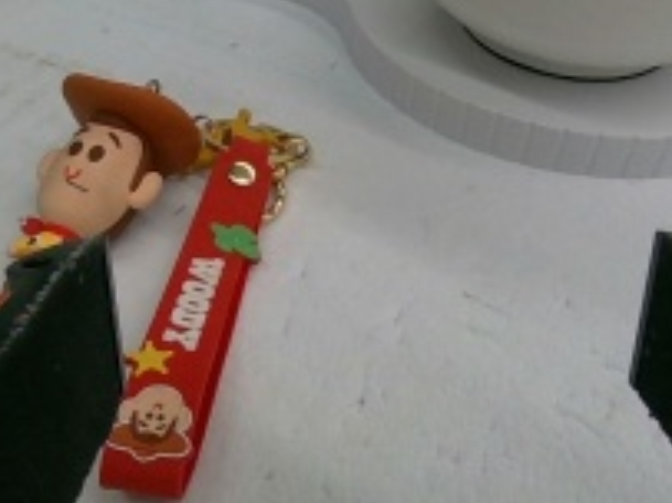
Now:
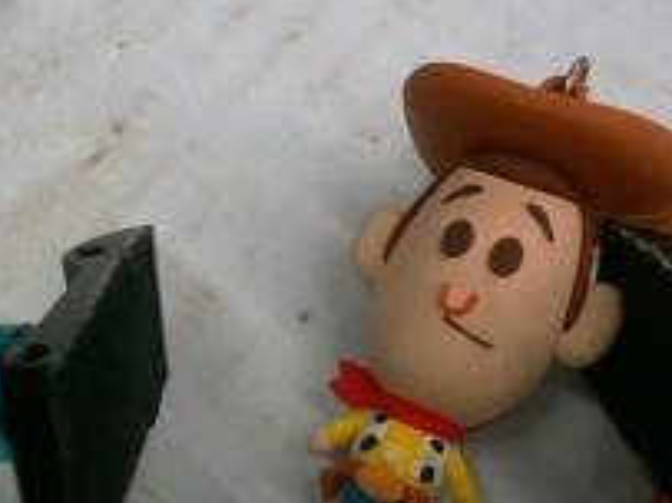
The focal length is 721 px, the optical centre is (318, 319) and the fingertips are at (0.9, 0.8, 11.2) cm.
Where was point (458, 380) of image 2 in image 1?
[73, 208]
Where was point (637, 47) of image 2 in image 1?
[225, 89]
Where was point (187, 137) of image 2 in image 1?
out of view
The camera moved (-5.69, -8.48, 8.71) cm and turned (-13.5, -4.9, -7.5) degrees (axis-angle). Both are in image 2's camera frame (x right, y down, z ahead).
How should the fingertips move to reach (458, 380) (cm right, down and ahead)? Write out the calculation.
Match in image 1: (73, 208)
Lens distortion: small
Corrected for the turn = (73, 208) rotated by (13.5, 4.9, 7.5) degrees = (154, 0)
Shift in y = 0 − 380 = -380 px
Pixels from centre = 0 − 319 = -319 px
Depth = (focal length × move down − pixels from centre × move ahead) ÷ shift = (721 × (-8.48) − (-319) × 8.71) ÷ (-380) = (-6114.08 − (-2778.49)) ÷ (-380) = -3335.59 ÷ (-380) = 8.8 cm
Right of the camera = (x − centre x) × depth ÷ focal length = (458 − 318) × 8.8 ÷ 721 = 1.7 cm
Down from the camera = (y − centre y) × depth ÷ focal length = (380 − 319) × 8.8 ÷ 721 = 0.7 cm
From the fingertips = (right, down, depth) − fingertips = (1.7, 0.7, 8.8) − (0.9, 0.8, 11.2) = (0.8, -0.1, -2.4) cm
Between the fingers? yes
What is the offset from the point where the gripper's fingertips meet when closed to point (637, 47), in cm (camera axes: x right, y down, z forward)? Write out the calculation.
Match in image 1: (225, 89)
Lens distortion: small
Corrected for the turn = (225, 89) rotated by (13.5, 4.9, 7.5) degrees = (326, -123)
Shift in x = 326 − 637 = -311 px
Pixels from centre = 326 − 318 = 8 px
Depth = (focal length × move right − pixels from centre × move ahead) ÷ shift = (721 × (-5.69) − 8 × 8.71) ÷ (-311) = (-4102.49 − 69.68) ÷ (-311) = -4172.17 ÷ (-311) = 13.4 cm
Right of the camera = (x − centre x) × depth ÷ focal length = (637 − 318) × 13.4 ÷ 721 = 5.9 cm
Down from the camera = (y − centre y) × depth ÷ focal length = (47 − 319) × 13.4 ÷ 721 = -5.1 cm
From the fingertips = (right, down, depth) − fingertips = (5.9, -5.1, 13.4) − (0.9, 0.8, 11.2) = (5.0, -5.9, 2.2) cm
Between the fingers? no
